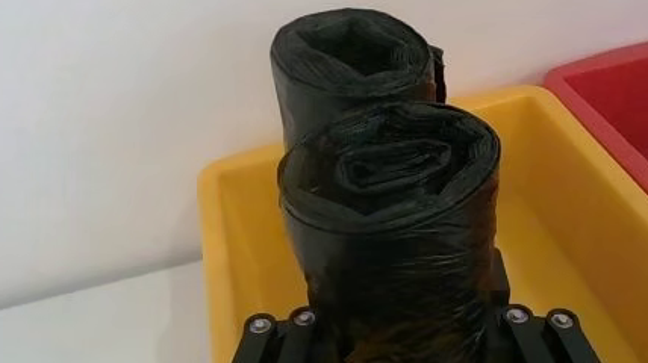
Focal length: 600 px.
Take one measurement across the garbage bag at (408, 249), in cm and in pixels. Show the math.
Physical size ≈ 4.7 cm
Opposite edges: (294, 249), (492, 249)
Size in pixels = 492 - 294 = 198 px
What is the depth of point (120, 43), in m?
0.249
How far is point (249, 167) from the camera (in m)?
0.291
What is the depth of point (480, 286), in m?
0.146
